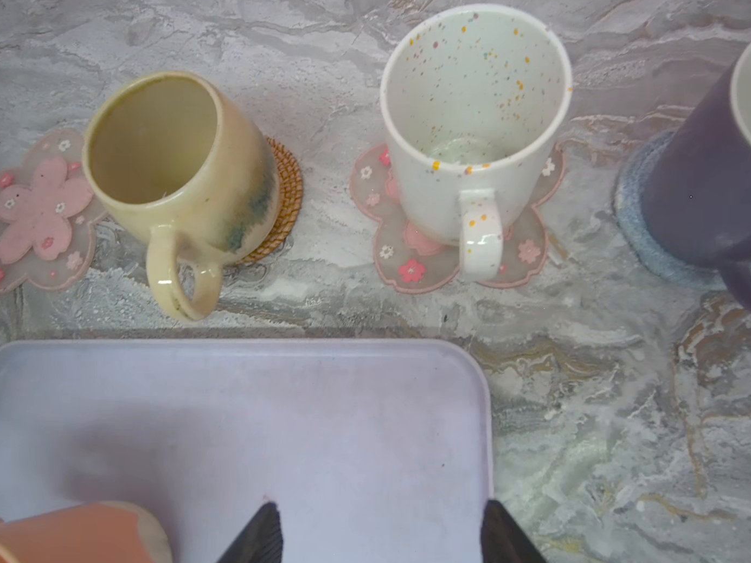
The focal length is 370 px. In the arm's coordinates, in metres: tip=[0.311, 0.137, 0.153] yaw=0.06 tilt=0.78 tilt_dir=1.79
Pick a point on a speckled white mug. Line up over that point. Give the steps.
Speckled white mug: pixel (474, 95)
Where the gripper would land: (411, 477)
Offset right in the picture ≈ 0.047 m
Offset up in the picture ≈ 0.214 m
Picture right, in the arm's axes = (cos(yaw), sin(yaw)) = (cos(0.06), sin(0.06)) = (0.998, 0.060)
Picture up, in the arm's axes = (-sin(yaw), cos(yaw)) = (-0.060, 0.998)
Move = offset right × picture right + offset up × picture up = 0.047 × (0.998, 0.060) + 0.214 × (-0.060, 0.998) = (0.034, 0.216) m
New position = tip + move = (0.311, 0.137) + (0.034, 0.216) = (0.345, 0.353) m
Distance to move = √(0.034² + 0.216²) = 0.219 m
Already lined up (within 0.02 m)? 0.219 ≥ 0.02, so no
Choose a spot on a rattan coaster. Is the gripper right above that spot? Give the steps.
Rattan coaster: pixel (290, 174)
Where the gripper would land: (411, 477)
Offset right in the picture ≈ -0.092 m
Offset up in the picture ≈ 0.207 m
Picture right, in the arm's axes = (cos(yaw), sin(yaw)) = (cos(0.06), sin(0.06)) = (0.998, 0.060)
Picture up, in the arm's axes = (-sin(yaw), cos(yaw)) = (-0.060, 0.998)
Move = offset right × picture right + offset up × picture up = -0.092 × (0.998, 0.060) + 0.207 × (-0.060, 0.998) = (-0.104, 0.201) m
New position = tip + move = (0.311, 0.137) + (-0.104, 0.201) = (0.207, 0.338) m
Distance to move = √((-0.104)² + 0.201²) = 0.226 m
Lined up (within 0.02 m)? 0.226 ≥ 0.02, so no
